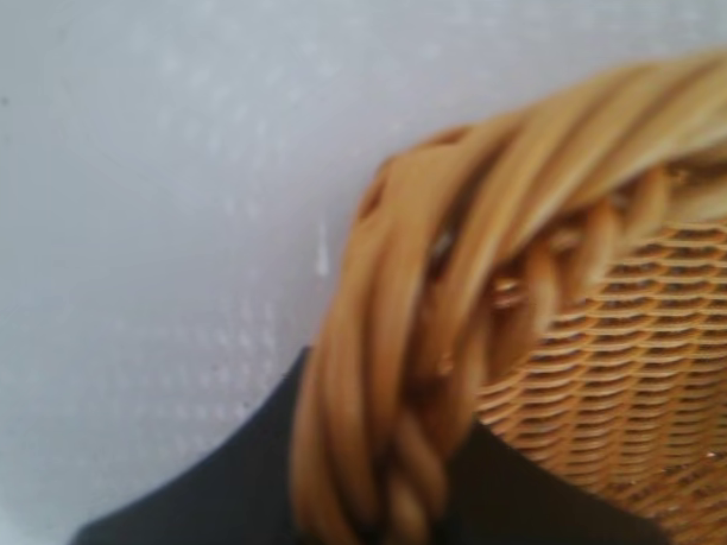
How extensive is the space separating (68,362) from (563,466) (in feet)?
0.465

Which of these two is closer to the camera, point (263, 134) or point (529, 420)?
point (263, 134)

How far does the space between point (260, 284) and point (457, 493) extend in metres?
0.093

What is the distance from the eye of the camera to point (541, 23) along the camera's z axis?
0.145m

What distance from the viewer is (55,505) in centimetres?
15.8

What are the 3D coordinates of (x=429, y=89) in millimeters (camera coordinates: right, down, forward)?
(15, -43, 143)

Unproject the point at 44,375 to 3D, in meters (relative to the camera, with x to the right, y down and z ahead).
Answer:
(-0.073, 0.024, 0.142)

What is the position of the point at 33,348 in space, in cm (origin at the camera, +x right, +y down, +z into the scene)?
(-7.3, 1.7, 13.8)

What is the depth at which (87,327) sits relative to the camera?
5.52 inches

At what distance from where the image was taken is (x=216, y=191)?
0.137 metres

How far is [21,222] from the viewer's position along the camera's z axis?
0.412 feet

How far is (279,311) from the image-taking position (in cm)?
15.6

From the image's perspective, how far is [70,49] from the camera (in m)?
0.115

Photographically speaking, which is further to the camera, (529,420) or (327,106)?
(529,420)

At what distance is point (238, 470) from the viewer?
74 mm

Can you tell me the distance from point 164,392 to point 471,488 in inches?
4.18

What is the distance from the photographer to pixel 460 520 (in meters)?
0.060

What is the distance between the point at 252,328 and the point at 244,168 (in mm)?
42

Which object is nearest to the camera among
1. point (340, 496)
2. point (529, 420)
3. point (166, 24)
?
point (340, 496)

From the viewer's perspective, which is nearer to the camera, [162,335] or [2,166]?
[2,166]

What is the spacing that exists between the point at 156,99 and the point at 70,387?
0.071m

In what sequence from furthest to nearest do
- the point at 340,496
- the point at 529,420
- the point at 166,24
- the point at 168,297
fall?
1. the point at 529,420
2. the point at 168,297
3. the point at 166,24
4. the point at 340,496
